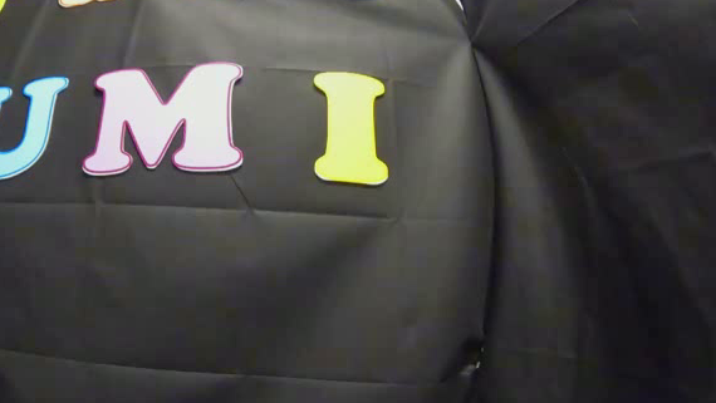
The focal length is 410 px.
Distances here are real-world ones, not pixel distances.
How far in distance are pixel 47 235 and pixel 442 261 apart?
34.01 inches

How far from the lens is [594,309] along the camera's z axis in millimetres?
650

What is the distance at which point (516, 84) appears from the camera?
0.910 m

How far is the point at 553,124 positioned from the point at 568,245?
0.286 metres

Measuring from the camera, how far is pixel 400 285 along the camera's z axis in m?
0.825

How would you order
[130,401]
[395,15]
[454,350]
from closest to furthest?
1. [130,401]
2. [454,350]
3. [395,15]

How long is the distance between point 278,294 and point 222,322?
126 millimetres

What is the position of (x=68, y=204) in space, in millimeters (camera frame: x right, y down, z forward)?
(-615, -19, 734)

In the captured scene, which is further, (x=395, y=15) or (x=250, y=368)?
(x=395, y=15)

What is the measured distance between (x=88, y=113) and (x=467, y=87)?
925mm

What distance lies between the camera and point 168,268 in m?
0.738

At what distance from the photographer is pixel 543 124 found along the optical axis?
840mm

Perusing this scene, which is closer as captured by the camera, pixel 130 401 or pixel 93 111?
pixel 130 401

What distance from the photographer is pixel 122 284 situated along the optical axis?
70.8cm

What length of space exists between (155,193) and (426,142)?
1.995 ft

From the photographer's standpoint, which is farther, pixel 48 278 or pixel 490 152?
pixel 490 152

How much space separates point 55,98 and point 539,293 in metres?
1.228

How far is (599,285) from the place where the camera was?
65.5 centimetres

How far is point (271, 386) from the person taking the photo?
71.5 centimetres

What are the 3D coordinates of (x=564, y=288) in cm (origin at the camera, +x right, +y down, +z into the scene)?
(41.6, 16.5, 72.2)

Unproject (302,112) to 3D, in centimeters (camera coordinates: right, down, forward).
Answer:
(-11.3, -22.9, 89.3)

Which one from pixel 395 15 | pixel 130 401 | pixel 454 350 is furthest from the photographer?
pixel 395 15

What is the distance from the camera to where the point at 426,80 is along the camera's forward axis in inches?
38.92
